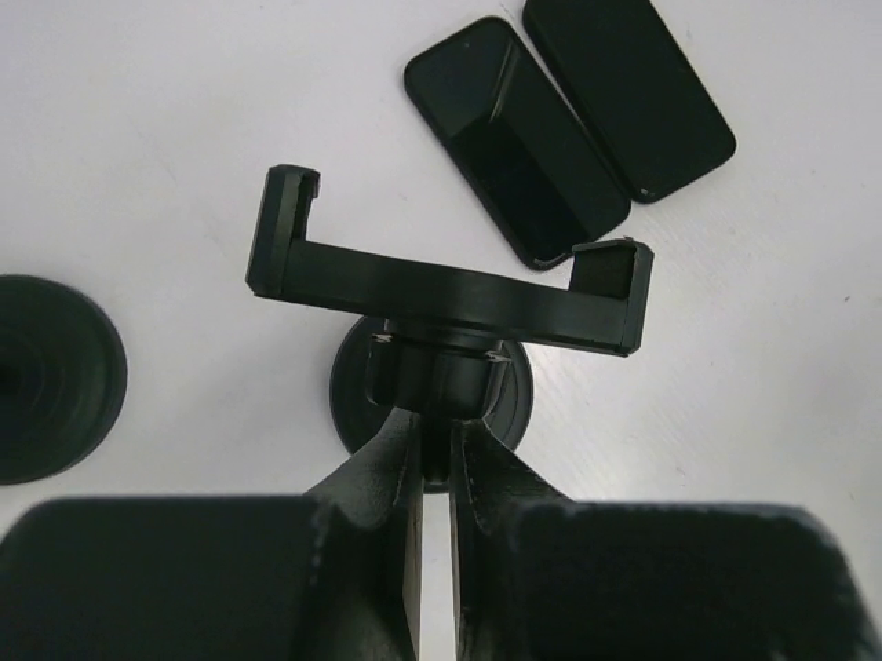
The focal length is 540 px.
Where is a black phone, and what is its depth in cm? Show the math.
Pixel: (478, 88)
Edges: (464, 177), (565, 107)
Apparent size = sqrt((565 - 464)**2 + (177 - 107)**2) = 123 px
Physical size ~ 7.5 cm
Distance from the camera = focal length * physical size / apparent size = 540 * 7.5 / 123 = 32.9 cm
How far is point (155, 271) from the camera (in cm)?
30.1
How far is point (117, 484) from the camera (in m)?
0.289
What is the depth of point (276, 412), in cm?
29.9
